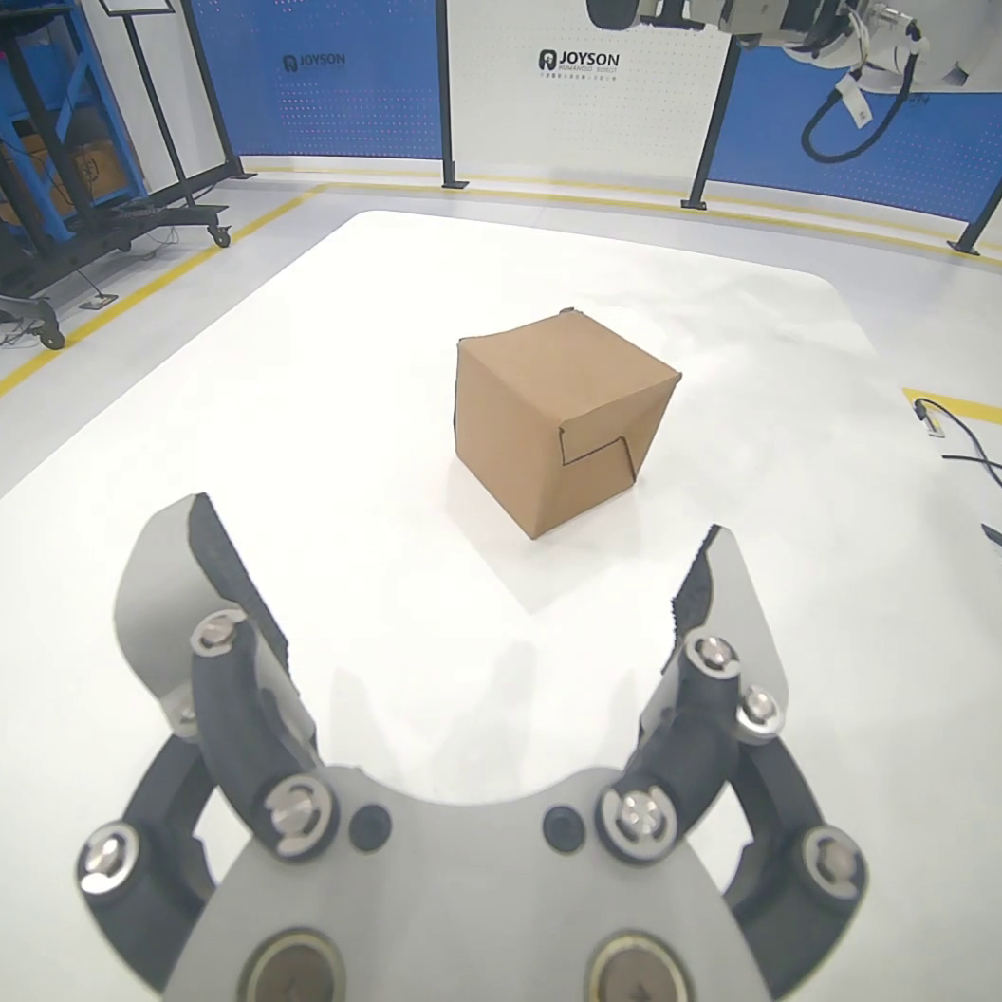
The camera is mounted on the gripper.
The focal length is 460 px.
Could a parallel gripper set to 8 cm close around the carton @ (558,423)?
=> no
